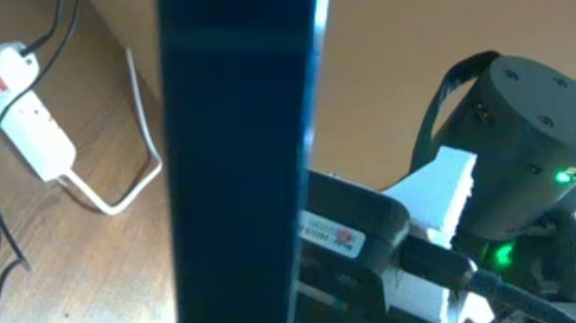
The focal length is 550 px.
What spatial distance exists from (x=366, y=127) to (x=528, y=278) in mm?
724

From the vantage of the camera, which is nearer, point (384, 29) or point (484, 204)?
point (484, 204)

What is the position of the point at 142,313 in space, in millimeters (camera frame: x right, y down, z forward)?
(-181, 188, 667)

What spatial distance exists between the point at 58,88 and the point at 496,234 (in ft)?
2.010

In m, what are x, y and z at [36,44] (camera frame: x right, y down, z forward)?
(-0.332, -0.154, 0.690)

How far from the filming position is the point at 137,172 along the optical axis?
0.805m

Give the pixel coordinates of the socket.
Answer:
(7, 93)

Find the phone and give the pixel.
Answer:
(234,93)

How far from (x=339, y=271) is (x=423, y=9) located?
0.805 meters

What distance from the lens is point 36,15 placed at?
2.385 feet

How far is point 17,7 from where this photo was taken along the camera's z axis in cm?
69.0

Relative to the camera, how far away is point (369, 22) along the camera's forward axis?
0.910m

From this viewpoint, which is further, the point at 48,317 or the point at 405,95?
the point at 405,95

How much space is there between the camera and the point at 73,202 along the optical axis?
628 mm

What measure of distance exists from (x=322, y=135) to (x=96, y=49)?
0.419 metres

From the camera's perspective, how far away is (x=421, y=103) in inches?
38.27

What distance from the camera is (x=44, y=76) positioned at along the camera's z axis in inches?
26.83

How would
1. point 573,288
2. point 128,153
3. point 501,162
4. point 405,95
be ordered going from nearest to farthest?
point 501,162 → point 573,288 → point 128,153 → point 405,95

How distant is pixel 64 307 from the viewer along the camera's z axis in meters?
0.544
